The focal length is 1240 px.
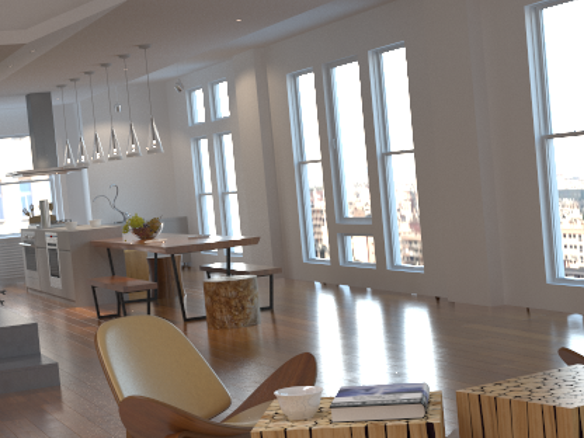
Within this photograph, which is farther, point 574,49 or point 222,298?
point 222,298

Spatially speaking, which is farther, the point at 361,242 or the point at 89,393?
the point at 361,242

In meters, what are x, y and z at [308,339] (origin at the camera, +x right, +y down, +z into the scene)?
(0.12, 0.90, 9.32)

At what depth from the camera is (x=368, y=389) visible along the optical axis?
393cm

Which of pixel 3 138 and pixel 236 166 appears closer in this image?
pixel 236 166

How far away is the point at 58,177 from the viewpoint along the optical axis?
18.2 m

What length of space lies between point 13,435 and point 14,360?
75.8 inches

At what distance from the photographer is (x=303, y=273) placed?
46.5 ft

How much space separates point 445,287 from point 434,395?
7285 mm

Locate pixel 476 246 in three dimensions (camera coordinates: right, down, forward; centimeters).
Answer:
(151, 23, 1045)

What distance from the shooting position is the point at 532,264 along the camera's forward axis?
9.95 metres

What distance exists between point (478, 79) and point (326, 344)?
8.93ft

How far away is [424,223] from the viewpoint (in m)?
11.5

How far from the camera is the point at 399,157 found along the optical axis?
39.3 ft

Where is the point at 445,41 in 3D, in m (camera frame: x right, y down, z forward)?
(1.27, -1.48, 10.58)

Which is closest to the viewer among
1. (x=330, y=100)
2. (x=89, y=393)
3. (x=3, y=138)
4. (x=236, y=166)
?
(x=89, y=393)

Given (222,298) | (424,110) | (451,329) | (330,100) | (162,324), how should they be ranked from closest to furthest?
1. (162,324)
2. (451,329)
3. (222,298)
4. (424,110)
5. (330,100)

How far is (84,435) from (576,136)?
470cm

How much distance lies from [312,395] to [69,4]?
5235 millimetres

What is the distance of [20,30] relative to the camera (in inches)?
318

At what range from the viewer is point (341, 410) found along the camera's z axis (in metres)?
3.70

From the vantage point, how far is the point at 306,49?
13.5 meters

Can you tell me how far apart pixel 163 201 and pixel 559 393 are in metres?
14.6
